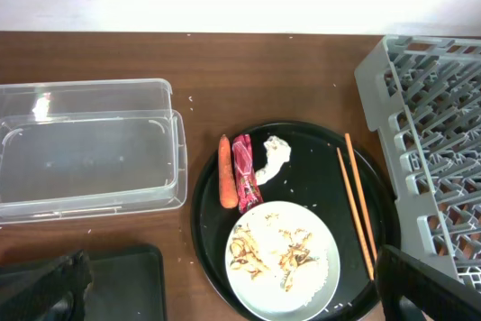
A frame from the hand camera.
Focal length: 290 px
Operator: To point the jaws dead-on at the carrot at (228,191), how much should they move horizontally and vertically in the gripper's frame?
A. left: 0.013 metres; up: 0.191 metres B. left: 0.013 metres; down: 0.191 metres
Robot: B. left: 0.013 metres; down: 0.191 metres
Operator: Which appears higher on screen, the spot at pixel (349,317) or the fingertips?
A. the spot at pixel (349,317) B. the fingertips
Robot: B. the fingertips
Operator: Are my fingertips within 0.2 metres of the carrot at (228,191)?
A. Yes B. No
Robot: B. No
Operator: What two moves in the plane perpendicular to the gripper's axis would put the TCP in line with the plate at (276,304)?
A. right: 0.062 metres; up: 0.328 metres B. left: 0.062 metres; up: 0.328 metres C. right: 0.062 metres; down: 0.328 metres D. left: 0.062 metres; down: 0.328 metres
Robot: C. right: 0.062 metres; down: 0.328 metres
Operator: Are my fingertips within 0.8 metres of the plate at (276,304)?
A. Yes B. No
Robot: A. Yes
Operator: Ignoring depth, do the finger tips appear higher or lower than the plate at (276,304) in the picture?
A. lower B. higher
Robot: B. higher
